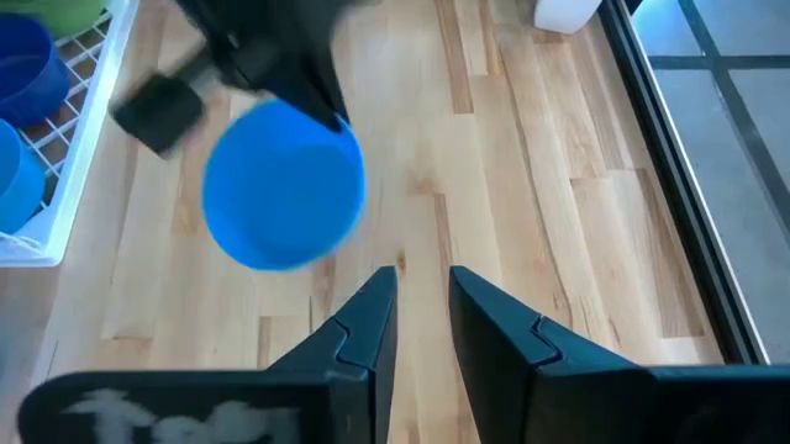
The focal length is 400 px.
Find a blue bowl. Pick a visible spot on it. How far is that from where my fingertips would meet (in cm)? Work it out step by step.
Where the fingertips would meet: at (431, 288), depth ≈ 10.9 cm
Blue bowl: at (284, 183), depth ≈ 29.6 cm
Forward = object depth - fingertip depth = 29.6 - 10.9 = 18.7 cm
Right of the fingertips ≈ -8.9 cm
Down from the fingertips ≈ -4.6 cm
Total distance = √(forward² + right² + down²) = √(18.7² + (-8.9)² + (-4.6)²) = 21.2 cm
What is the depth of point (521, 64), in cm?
47.1
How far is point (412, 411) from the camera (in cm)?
32.3
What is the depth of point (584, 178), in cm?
41.5
